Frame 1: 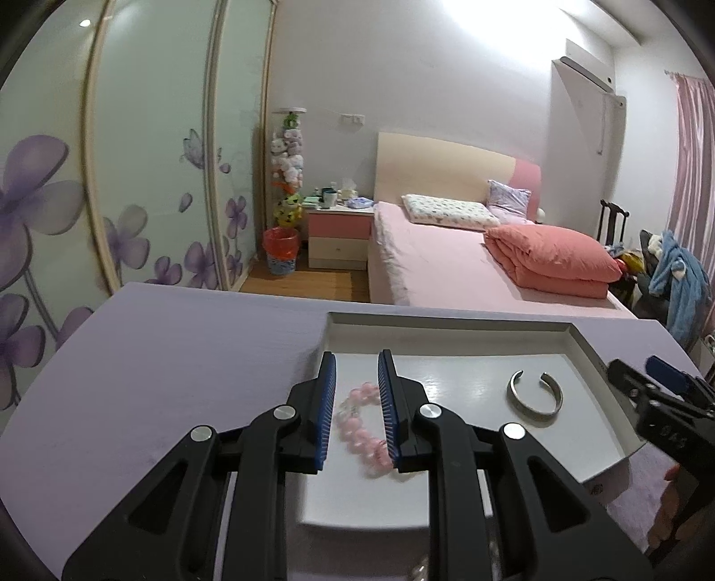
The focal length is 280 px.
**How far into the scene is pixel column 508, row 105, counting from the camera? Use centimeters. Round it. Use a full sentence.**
From the viewpoint of this photo, pixel column 508, row 105 is 164 centimetres away.

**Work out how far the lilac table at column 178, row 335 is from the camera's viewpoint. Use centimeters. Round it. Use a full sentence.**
The lilac table at column 178, row 335 sits 27 centimetres from the camera.

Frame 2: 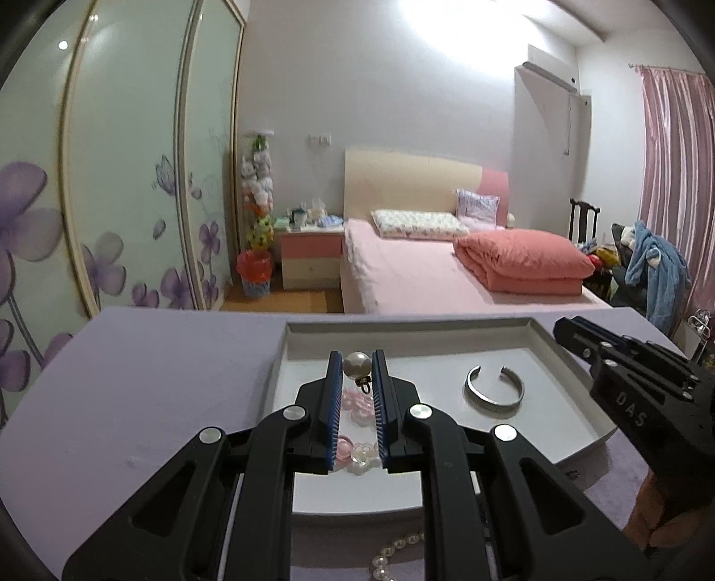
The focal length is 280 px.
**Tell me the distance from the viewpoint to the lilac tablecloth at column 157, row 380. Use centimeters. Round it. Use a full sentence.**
The z-distance from the camera to the lilac tablecloth at column 157, row 380 is 23 centimetres.

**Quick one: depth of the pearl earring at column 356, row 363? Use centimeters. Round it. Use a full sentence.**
The pearl earring at column 356, row 363 lies at roughly 13 centimetres from the camera.

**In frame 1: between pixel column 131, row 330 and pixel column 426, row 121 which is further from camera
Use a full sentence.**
When pixel column 131, row 330 and pixel column 426, row 121 are compared by camera distance, the farther is pixel column 426, row 121.

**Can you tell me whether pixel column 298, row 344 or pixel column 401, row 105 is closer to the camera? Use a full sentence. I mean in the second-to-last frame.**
Of pixel column 298, row 344 and pixel column 401, row 105, the lower depth value goes to pixel column 298, row 344.

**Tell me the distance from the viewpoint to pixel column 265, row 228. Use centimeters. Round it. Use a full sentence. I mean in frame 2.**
Relative to the camera, pixel column 265, row 228 sits at a depth of 189 centimetres.

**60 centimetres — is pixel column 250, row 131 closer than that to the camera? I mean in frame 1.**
No

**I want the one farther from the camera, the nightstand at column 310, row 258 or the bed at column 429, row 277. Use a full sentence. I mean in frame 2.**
In terms of distance to the camera, between the nightstand at column 310, row 258 and the bed at column 429, row 277 the larger belongs to the nightstand.

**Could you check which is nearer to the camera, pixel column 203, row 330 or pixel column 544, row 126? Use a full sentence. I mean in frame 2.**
Of pixel column 203, row 330 and pixel column 544, row 126, nearest the camera position is pixel column 203, row 330.

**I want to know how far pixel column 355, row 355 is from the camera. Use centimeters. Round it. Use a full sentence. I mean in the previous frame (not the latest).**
Pixel column 355, row 355 has a depth from the camera of 28 centimetres.

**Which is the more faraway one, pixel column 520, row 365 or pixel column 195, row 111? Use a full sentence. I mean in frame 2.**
Given pixel column 520, row 365 and pixel column 195, row 111, the farther one from the lens is pixel column 195, row 111.

